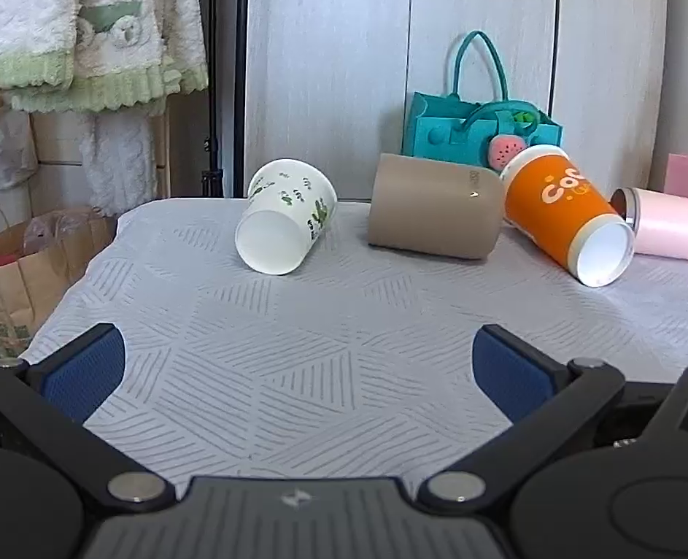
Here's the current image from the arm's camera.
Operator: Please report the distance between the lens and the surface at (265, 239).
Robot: The camera is 15.1 inches from the surface at (265, 239).
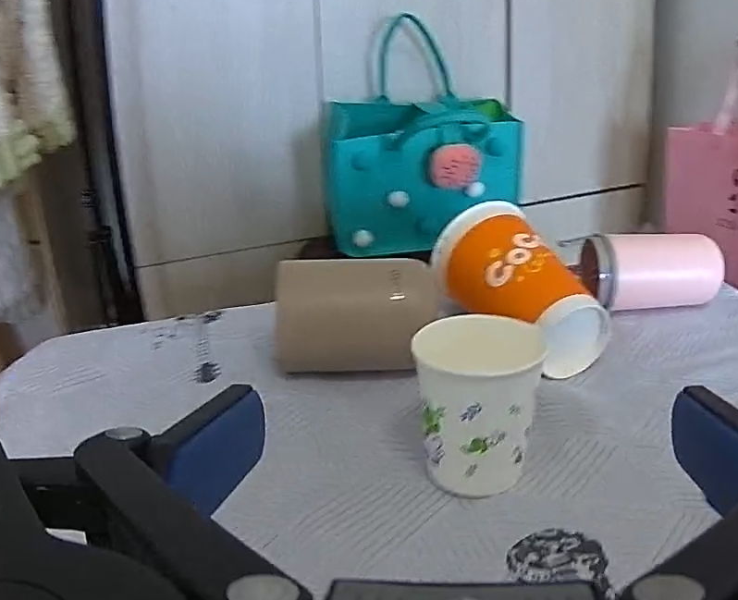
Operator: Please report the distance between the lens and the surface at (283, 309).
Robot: The camera is 17.4 inches from the surface at (283, 309).
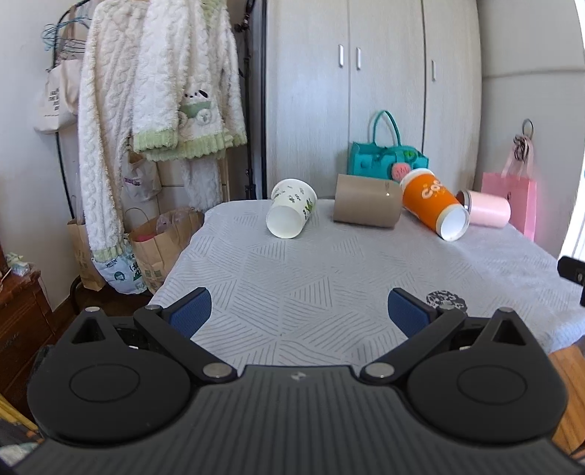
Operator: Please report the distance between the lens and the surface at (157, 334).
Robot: The camera is 3.0 inches from the surface at (157, 334).
